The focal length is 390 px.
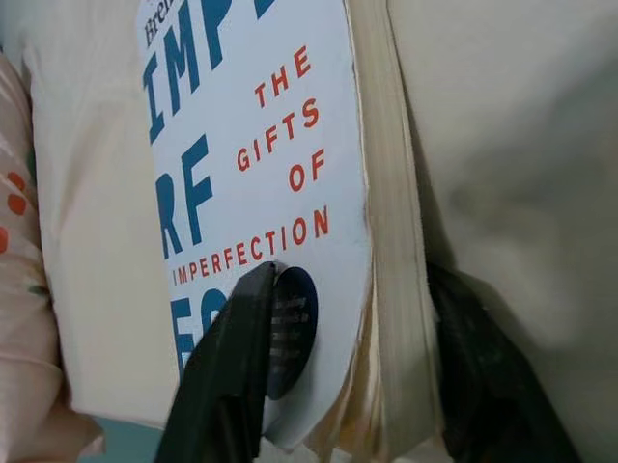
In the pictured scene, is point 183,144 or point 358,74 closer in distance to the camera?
point 358,74

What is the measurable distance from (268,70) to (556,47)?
0.072 meters

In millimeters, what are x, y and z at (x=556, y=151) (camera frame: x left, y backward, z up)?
(-47, -74, 14)

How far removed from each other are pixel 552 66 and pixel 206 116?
11.2 cm

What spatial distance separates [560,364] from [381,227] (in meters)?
0.047

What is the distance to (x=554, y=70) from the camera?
0.237ft

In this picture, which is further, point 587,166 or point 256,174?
point 256,174

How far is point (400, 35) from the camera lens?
0.101 metres

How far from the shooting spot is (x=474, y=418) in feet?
0.225

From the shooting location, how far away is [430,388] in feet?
0.257

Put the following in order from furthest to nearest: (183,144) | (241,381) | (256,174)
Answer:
(183,144), (256,174), (241,381)

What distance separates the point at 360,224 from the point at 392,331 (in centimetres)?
2.2

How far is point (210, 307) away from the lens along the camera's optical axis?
14.9cm

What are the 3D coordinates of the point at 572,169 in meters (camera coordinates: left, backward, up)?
(-0.049, -0.073, 0.011)

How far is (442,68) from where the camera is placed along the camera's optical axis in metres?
0.091

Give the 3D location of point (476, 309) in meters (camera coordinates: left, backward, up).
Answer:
(-0.033, -0.077, -0.016)

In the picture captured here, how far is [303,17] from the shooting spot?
0.100 meters

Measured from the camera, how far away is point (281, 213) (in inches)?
4.32

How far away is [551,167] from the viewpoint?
0.075 m

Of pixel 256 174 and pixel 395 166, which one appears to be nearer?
pixel 395 166

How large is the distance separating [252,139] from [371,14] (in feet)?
0.162

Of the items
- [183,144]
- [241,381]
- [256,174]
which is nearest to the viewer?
[241,381]

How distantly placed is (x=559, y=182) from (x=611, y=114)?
14mm
